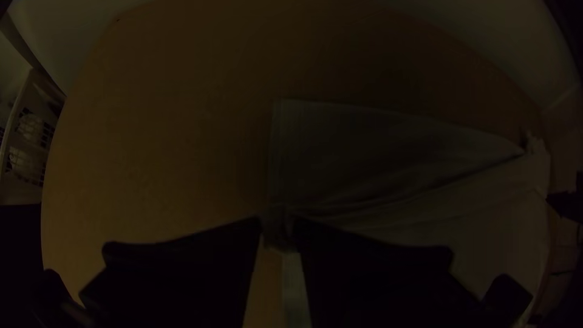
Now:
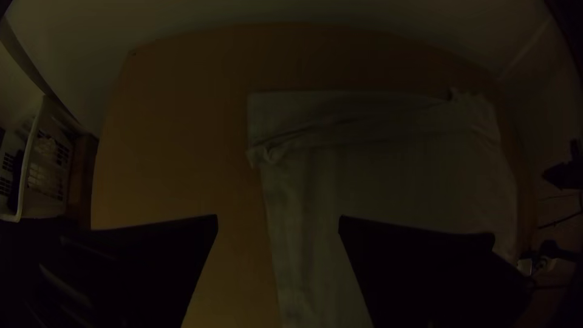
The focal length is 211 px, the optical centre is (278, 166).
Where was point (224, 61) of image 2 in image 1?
[238, 32]
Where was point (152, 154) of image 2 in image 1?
[100, 189]
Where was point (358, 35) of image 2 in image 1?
[434, 34]
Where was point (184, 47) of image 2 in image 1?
[183, 9]
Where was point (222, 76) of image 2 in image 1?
[230, 57]
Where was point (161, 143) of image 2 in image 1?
[113, 173]
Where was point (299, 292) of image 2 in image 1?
out of view
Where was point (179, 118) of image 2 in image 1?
[144, 128]
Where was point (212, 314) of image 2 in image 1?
out of view
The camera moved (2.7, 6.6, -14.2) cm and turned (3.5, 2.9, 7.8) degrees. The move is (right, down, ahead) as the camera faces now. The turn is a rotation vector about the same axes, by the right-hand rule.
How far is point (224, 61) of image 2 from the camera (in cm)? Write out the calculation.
In image 1: (238, 32)
Lens distortion: too large to triangulate
Estimated depth ≈ 32.5 cm
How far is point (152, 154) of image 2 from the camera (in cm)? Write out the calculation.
In image 1: (100, 189)
Lens distortion: too large to triangulate
Estimated depth ≈ 26.2 cm
